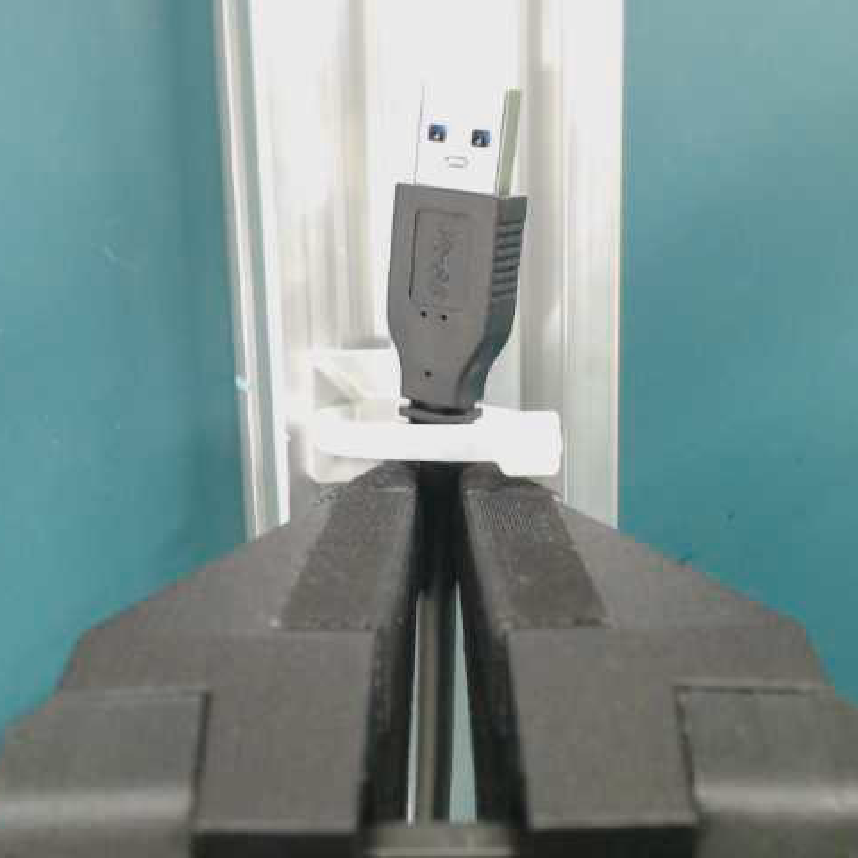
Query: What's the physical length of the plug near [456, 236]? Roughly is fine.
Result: 4 centimetres
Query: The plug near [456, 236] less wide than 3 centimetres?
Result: yep
